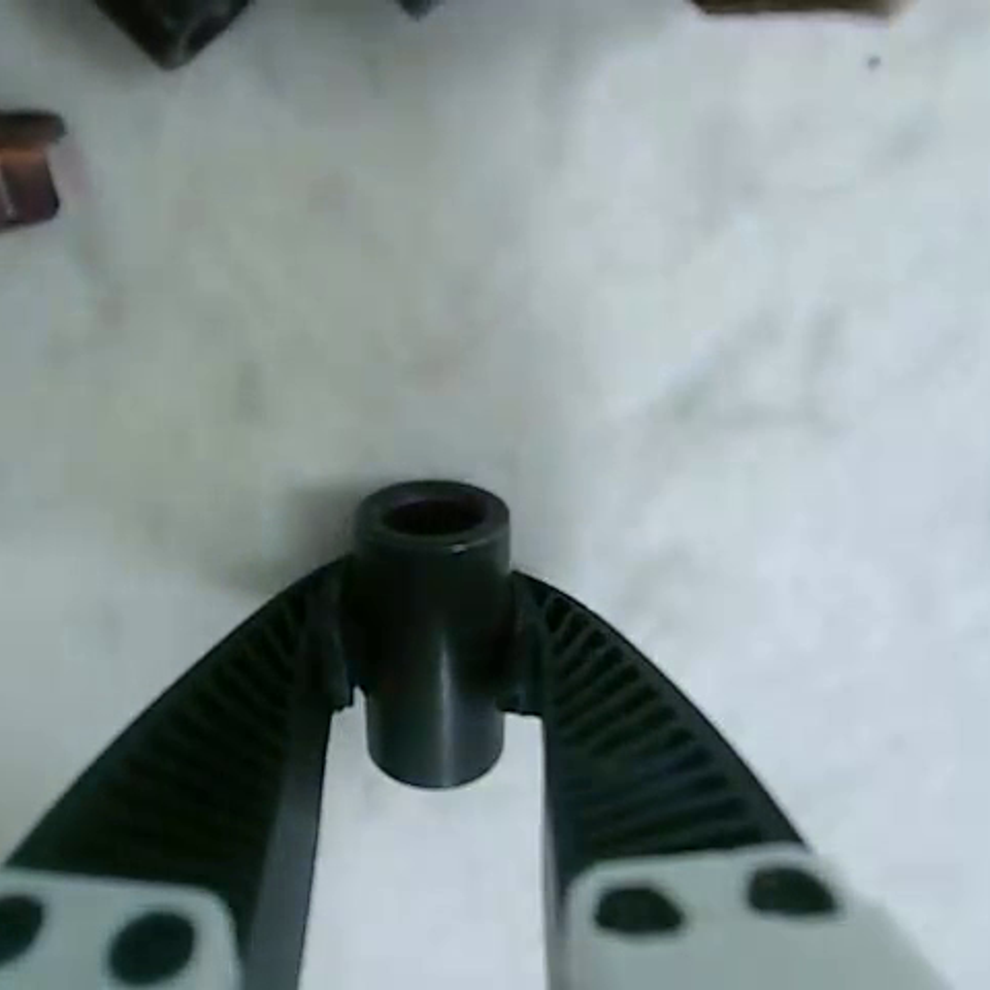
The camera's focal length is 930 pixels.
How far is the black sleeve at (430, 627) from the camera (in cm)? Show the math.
Physical span ≈ 4.3 cm
Edge pixels: (430, 481), (430, 788)
Span in pixels = 788 − 481 = 307 px
Distance from the camera = focal length × physical span / span in pixels = 930 × 4.3 / 307 = 13.0 cm
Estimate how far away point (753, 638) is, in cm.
13.9
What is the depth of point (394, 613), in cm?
11.9
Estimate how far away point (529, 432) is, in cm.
12.7
